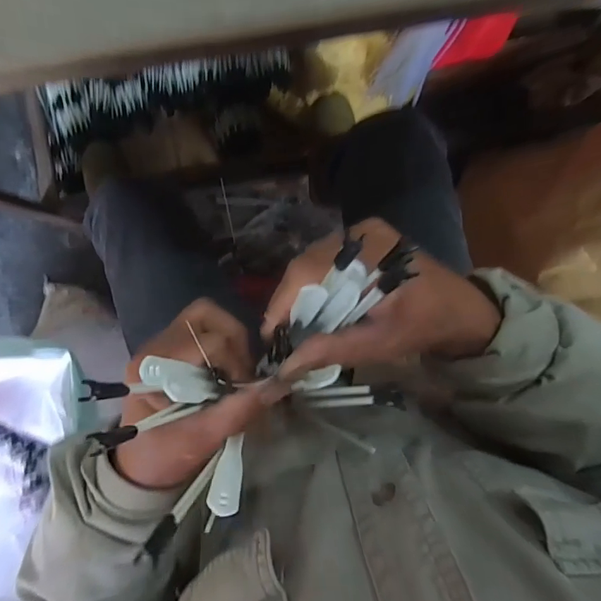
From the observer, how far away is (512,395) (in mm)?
278

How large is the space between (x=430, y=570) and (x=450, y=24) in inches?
27.63

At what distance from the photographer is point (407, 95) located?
2.469 ft

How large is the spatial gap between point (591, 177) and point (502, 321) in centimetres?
61.6

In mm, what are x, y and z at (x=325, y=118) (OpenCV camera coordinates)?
(44, -375, 862)

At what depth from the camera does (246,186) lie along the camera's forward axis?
984 mm

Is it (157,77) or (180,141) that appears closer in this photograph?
(157,77)

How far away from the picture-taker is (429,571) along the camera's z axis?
7.12 inches

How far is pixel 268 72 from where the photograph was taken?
75.0 cm

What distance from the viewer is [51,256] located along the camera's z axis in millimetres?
963

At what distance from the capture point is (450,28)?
0.640 m

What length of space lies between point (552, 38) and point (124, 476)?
116.3 cm

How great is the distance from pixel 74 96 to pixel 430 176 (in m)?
0.686

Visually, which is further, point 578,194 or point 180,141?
point 180,141

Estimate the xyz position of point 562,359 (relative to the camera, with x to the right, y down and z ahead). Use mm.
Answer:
(143, 29, 268)

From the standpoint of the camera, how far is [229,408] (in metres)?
0.223

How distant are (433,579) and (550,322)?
164 millimetres

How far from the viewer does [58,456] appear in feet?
0.852

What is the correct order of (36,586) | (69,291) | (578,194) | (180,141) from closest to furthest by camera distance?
(36,586), (578,194), (180,141), (69,291)

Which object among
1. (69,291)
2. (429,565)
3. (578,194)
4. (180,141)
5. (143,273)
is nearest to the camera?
(429,565)

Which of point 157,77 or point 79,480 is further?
point 157,77

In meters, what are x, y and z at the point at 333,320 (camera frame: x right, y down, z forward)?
(0.014, 0.007, 0.216)

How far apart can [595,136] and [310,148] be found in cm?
48.5
